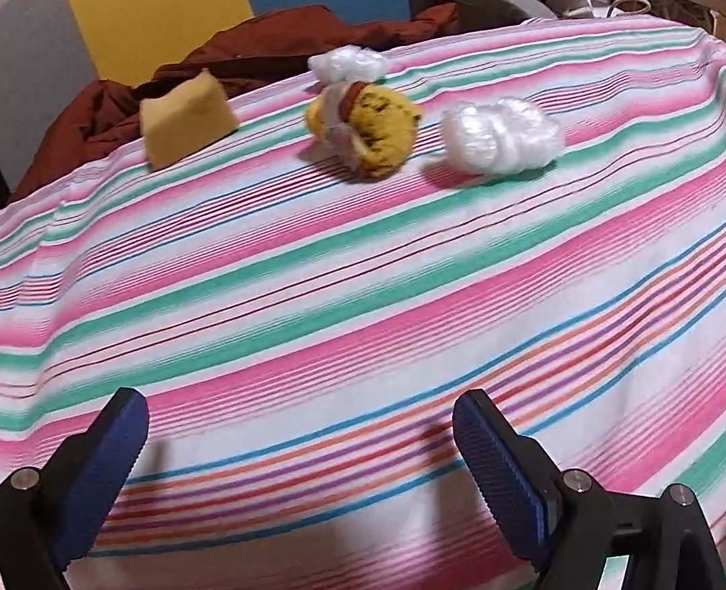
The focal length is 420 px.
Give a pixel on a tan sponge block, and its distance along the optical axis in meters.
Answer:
[186,126], 0.290 meters

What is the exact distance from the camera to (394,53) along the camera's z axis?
1.259ft

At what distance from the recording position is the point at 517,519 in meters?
0.074

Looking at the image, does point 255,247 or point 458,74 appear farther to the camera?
point 458,74

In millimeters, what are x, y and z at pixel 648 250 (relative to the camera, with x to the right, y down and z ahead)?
(144, -19, 171)

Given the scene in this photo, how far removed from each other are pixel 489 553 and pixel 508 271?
0.117 metres

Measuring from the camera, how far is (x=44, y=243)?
27.2cm

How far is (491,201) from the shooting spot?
0.212m

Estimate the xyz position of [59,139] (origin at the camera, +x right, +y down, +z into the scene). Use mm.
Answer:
(-428, -224, 451)

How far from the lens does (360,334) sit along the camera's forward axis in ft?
0.559

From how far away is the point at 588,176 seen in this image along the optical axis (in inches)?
8.41

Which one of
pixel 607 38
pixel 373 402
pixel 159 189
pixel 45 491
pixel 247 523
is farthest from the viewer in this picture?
pixel 607 38

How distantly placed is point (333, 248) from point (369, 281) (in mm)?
30

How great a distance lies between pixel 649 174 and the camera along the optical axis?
204 millimetres

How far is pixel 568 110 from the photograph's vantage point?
26.2cm

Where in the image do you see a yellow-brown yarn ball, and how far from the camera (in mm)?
(365, 126), 222 mm

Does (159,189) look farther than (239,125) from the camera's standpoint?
No

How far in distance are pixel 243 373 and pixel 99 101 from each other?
56.3cm

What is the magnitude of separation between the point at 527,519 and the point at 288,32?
57.2cm
